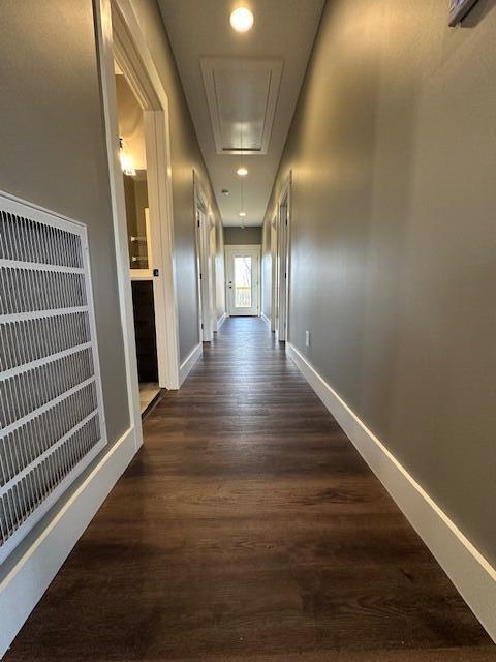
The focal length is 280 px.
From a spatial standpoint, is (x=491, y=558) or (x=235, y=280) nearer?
(x=491, y=558)

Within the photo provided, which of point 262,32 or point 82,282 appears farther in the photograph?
point 262,32

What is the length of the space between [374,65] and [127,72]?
1409 millimetres

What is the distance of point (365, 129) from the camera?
1355mm

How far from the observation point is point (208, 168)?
4492mm

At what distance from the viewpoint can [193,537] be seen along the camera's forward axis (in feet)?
3.16

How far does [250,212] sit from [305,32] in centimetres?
484

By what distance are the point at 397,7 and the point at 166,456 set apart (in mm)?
2122

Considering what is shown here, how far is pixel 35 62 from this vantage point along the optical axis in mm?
811

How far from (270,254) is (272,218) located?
0.76m

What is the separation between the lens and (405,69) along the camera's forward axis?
1035mm

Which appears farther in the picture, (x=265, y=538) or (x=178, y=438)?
(x=178, y=438)

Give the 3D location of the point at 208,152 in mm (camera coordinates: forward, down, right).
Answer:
(3973, -2486, -555)

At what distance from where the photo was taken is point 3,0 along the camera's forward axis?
2.32ft

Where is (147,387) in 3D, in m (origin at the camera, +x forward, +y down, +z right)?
(2.37, 0.47, -0.84)

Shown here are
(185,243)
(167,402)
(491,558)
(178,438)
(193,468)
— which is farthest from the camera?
(185,243)

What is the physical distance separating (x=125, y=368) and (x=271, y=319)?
4.55m

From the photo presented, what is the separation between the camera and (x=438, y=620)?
720mm

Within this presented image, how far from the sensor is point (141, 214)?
2801mm

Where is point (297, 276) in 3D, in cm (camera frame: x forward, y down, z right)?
(307, -58, 53)

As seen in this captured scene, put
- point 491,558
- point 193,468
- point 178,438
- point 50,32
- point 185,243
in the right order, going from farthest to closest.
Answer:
point 185,243 → point 178,438 → point 193,468 → point 50,32 → point 491,558

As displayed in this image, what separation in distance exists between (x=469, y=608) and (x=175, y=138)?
318 centimetres

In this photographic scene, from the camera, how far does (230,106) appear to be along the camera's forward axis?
2.90 m
